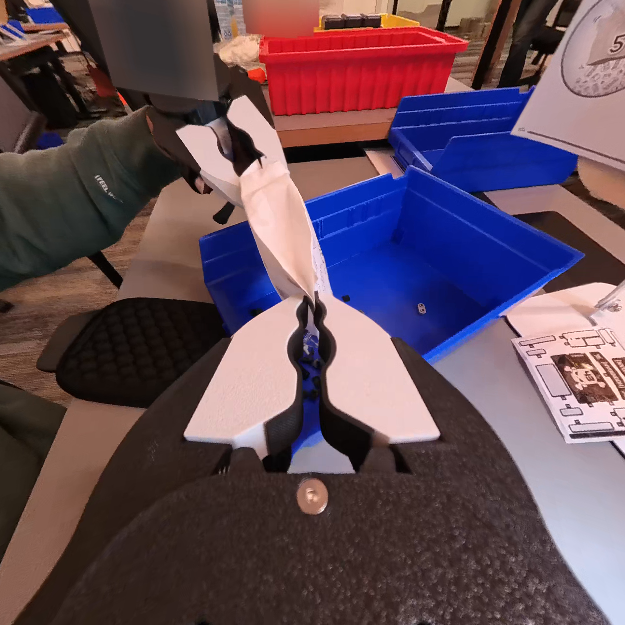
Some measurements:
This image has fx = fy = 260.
Let me know the depth of the surface at 381,381. Report lengths in mm. Reply in plain English. -> 78 millimeters.
Let me know the depth of the surface at 42,484. Report lengths in mm. Reply in plain English. -> 223 millimeters.
Let me know the depth of the surface at 244,269. Report lengths in mm. Reply in plain English. -> 303 millimeters.
Let me know the depth of the surface at 276,410. Report lengths in mm. Reply in plain English. -> 70 millimeters.
Let me know the depth of the surface at 133,437. Report lengths in mm. Reply in plain English. -> 63 millimeters.
